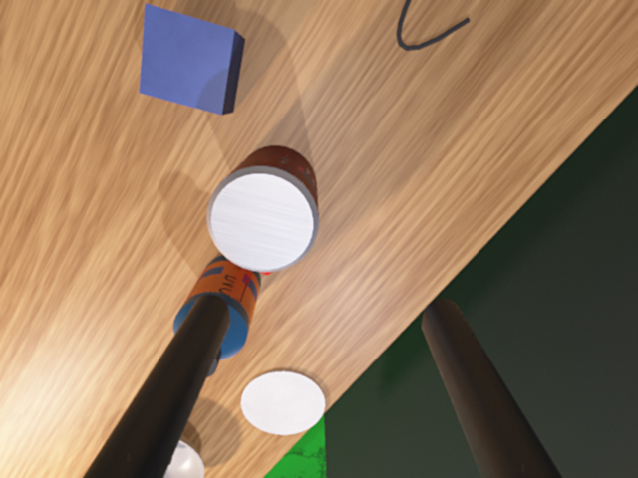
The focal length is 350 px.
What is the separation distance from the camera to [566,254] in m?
0.639

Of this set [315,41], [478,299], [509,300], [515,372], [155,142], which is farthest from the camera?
[478,299]

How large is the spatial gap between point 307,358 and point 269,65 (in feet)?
1.007

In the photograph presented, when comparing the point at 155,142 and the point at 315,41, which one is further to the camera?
the point at 155,142

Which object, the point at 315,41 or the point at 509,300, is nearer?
the point at 315,41

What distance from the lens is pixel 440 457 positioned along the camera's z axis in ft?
2.063

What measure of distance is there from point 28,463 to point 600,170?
104.0 centimetres

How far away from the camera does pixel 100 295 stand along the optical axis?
0.373 metres

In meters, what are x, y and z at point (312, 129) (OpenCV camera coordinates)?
(-0.006, -0.097, 0.314)

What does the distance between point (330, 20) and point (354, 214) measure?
0.166 m

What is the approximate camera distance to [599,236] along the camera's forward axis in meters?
0.603

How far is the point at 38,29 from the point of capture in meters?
0.282

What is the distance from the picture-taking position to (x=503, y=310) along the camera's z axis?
0.690m

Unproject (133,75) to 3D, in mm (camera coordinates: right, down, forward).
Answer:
(-155, -137, 295)

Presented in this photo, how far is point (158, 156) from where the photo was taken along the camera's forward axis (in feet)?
1.052

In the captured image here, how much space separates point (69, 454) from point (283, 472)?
112.7 centimetres

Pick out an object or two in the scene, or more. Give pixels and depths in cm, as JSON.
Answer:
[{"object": "bottle", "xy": [237, 297], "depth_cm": 29.8}, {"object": "block", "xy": [189, 61], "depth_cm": 25.3}, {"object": "coaster", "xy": [283, 401], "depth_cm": 42.9}, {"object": "can", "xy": [266, 210], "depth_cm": 22.7}]

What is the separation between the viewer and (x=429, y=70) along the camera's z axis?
0.978 ft
